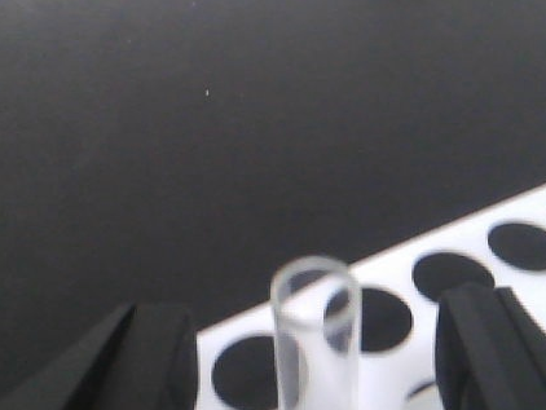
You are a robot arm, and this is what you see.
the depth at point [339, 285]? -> 4.3 inches.
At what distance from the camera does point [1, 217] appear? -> 13.7 inches.
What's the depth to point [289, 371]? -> 4.4 inches.
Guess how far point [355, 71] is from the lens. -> 18.2 inches.
